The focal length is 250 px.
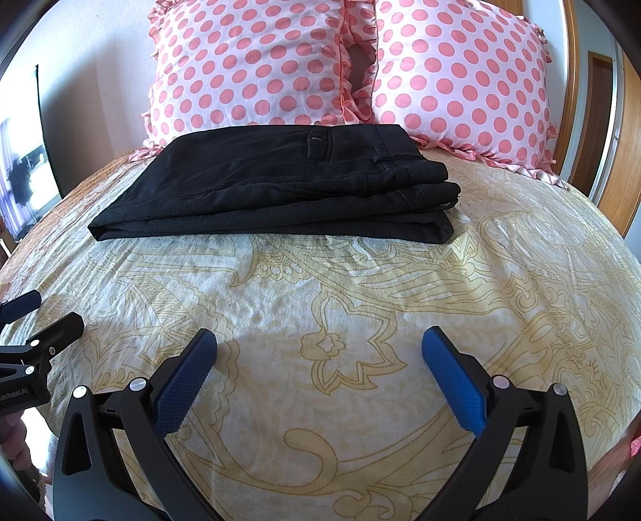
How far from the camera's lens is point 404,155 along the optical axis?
21.9 centimetres

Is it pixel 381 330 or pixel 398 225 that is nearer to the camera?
pixel 381 330

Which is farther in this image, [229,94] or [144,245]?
[229,94]

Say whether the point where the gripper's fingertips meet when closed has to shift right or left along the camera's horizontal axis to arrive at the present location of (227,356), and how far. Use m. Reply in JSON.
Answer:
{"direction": "left", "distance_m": 0.047}

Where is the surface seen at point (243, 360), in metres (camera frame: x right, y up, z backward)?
(-0.037, -0.048, -0.109)

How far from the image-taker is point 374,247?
0.171 m

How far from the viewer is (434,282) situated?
0.477 ft

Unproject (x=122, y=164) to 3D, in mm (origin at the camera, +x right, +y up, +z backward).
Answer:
(-454, 224, -401)

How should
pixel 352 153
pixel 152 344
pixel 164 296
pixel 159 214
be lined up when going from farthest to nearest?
pixel 352 153
pixel 159 214
pixel 164 296
pixel 152 344

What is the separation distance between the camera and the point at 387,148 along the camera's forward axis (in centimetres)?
23.4

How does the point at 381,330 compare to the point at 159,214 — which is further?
the point at 159,214

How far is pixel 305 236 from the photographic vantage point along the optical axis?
18.0cm

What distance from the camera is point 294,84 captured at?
0.337m

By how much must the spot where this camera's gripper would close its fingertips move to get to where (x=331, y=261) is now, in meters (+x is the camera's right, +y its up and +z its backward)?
(0.006, 0.036, -0.031)

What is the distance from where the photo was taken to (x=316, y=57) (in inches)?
12.54

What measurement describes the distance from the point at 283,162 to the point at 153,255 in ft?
0.468

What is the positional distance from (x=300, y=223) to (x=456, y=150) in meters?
0.348

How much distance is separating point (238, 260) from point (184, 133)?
0.398m

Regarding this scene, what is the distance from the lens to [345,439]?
0.269 feet

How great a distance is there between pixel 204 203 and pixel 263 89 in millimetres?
303

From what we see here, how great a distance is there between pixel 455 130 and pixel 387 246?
0.315 meters

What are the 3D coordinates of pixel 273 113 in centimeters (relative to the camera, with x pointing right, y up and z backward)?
(-7.9, 25.0, -35.9)

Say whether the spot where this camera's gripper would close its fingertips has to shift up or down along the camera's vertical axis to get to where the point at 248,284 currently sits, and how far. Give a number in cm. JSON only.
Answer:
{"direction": "up", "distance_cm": 2.2}

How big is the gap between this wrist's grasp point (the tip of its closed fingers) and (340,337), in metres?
0.013

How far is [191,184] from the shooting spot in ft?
0.668

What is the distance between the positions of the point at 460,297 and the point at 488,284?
0.078 ft

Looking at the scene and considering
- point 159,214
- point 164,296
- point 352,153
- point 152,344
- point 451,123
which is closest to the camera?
point 152,344
